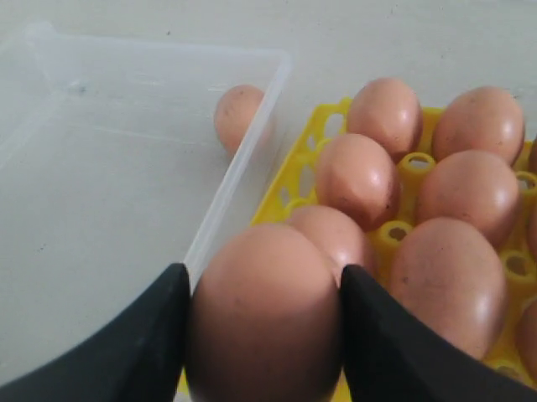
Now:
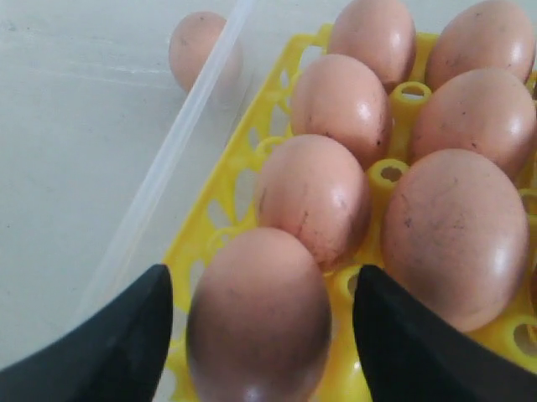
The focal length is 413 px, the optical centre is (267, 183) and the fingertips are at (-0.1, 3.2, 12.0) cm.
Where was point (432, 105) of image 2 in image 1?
[432, 178]
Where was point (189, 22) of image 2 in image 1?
[231, 96]
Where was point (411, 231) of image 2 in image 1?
[408, 287]
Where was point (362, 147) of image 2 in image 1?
[374, 210]
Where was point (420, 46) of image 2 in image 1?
[427, 120]
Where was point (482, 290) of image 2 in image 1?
[466, 338]
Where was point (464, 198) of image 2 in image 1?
[451, 262]
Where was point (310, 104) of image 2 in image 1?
[330, 173]
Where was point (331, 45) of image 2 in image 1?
[349, 120]
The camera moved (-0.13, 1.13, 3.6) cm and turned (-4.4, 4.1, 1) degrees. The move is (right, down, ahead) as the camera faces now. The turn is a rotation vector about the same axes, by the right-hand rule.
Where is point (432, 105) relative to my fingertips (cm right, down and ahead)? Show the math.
Same point in image 1: (432, 178)
Lens distortion: small
With the camera's turn undone = (432, 178) rotated by (4.4, -4.1, -1) degrees = (399, 144)
Shift in y = 144 - 105 = 39 px
Pixels from centre = 144 - 183 = -39 px
Depth = (focal length * move down - pixels from centre * move ahead) / shift = (413 * 1.13 - (-39) * 3.6) / 39 = (466.69 - (-140.4)) / 39 = 607.09 / 39 = 15.6 cm
Right of the camera = (x - centre x) * depth / focal length = (432 - 267) * 15.6 / 413 = 6.2 cm
Down from the camera = (y - centre y) * depth / focal length = (105 - 183) * 15.6 / 413 = -2.9 cm
Offset = (right, down, depth) - fingertips = (6.2, -2.9, 15.6) - (-0.1, 3.2, 12.0) = (6.3, -6.1, 3.6) cm
Would closing now pinch that exact spot? no
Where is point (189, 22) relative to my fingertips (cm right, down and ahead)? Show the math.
Same point in image 1: (231, 96)
Lens distortion: small
With the camera's turn undone = (231, 96) rotated by (4.4, -4.1, -1) degrees = (198, 62)
Shift in y = 62 - 22 = 40 px
Pixels from centre = 62 - 183 = -121 px
Depth = (focal length * move down - pixels from centre * move ahead) / shift = (413 * 1.13 - (-121) * 3.6) / 40 = (466.69 - (-435.6)) / 40 = 902.29 / 40 = 22.6 cm
Right of the camera = (x - centre x) * depth / focal length = (189 - 267) * 22.6 / 413 = -4.3 cm
Down from the camera = (y - centre y) * depth / focal length = (22 - 183) * 22.6 / 413 = -8.8 cm
Offset = (right, down, depth) - fingertips = (-4.3, -8.8, 22.6) - (-0.1, 3.2, 12.0) = (-4.2, -12.0, 10.6) cm
Would closing now pinch that exact spot? no
